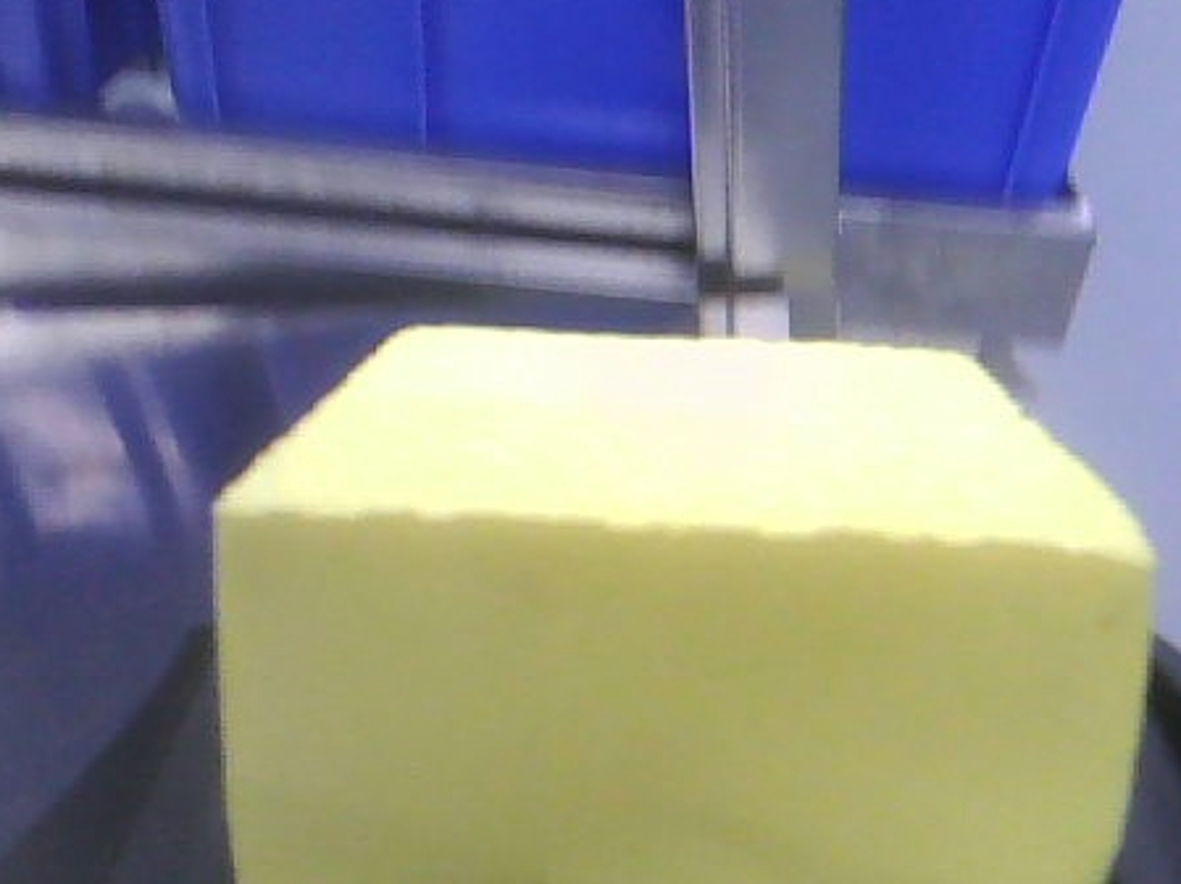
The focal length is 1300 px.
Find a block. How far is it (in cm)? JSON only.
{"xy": [682, 685], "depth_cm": 7.6}
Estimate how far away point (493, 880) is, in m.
0.08
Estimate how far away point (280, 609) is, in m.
0.07
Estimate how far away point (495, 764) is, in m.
0.08
